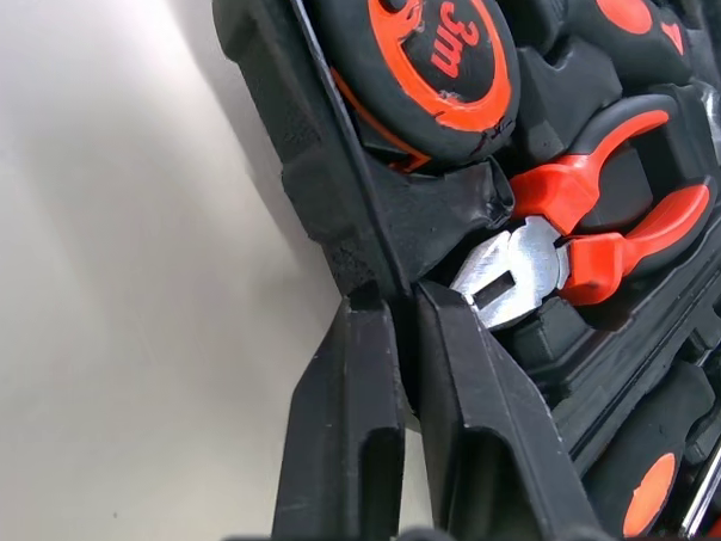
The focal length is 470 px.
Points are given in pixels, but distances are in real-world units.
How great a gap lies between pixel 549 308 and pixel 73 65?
0.413ft

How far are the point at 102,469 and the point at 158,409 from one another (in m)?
0.01

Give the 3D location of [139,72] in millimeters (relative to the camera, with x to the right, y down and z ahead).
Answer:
(-52, -47, 110)

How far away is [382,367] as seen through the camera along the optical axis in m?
0.07

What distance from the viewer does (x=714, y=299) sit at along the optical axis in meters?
0.15

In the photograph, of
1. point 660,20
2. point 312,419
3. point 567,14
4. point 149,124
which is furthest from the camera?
point 660,20

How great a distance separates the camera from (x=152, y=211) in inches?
4.12

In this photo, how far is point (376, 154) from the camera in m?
0.10

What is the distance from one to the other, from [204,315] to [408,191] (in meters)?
0.05

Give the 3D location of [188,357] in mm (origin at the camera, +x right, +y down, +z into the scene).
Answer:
(-37, 19, 100)

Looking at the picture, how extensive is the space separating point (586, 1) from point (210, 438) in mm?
158

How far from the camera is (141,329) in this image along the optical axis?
0.321ft

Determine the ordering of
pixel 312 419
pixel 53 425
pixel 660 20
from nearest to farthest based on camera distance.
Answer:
pixel 312 419, pixel 53 425, pixel 660 20

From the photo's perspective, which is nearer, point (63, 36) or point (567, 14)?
point (63, 36)

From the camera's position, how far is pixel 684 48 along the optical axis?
0.17 meters

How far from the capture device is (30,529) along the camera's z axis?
0.270 ft

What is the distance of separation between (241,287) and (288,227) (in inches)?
0.79

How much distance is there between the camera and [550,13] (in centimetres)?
13.1

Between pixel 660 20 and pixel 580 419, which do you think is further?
pixel 660 20

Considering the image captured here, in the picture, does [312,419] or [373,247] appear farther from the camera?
[373,247]

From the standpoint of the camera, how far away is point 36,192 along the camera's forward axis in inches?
3.73

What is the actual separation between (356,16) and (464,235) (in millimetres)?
53

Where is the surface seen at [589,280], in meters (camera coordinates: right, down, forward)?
(0.062, 0.003, 0.128)
